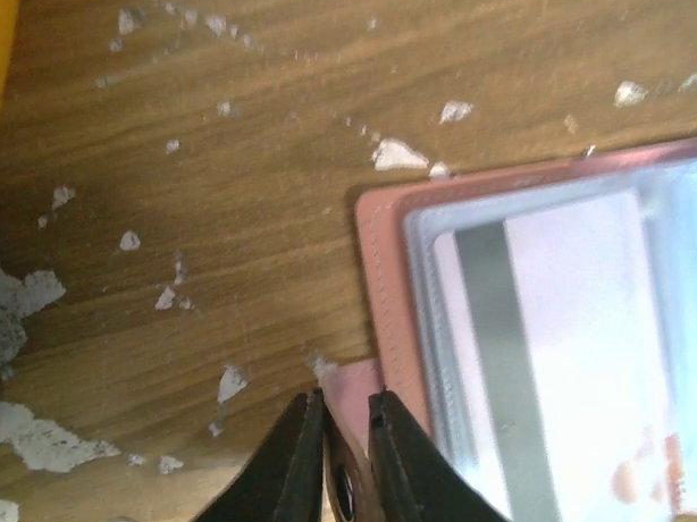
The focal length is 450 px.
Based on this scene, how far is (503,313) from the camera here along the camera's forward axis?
4.69 inches

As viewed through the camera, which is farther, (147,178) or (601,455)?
(601,455)

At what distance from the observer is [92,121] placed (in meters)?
0.102

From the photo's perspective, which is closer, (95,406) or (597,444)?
(95,406)

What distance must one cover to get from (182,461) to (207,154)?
0.249ft

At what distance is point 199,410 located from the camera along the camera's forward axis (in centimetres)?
11.0

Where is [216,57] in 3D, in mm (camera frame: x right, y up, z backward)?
(-31, 48, -105)

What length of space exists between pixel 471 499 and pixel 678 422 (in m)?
0.114

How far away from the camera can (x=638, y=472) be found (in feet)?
0.422

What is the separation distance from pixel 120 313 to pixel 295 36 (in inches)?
3.10

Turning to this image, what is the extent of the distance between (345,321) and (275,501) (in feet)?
0.204

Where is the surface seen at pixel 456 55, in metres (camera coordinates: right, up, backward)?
(0.028, 0.052, -0.113)

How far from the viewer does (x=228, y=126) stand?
0.106 meters

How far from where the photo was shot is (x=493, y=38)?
0.114m

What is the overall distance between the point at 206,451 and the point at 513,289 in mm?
90

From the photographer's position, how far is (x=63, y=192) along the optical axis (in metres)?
0.102

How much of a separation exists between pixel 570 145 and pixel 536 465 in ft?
0.289

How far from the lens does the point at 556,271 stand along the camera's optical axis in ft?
0.395

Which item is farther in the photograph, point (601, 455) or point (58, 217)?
point (601, 455)

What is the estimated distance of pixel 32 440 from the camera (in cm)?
10.4

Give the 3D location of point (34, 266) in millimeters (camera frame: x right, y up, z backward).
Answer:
(-73, -1, -102)
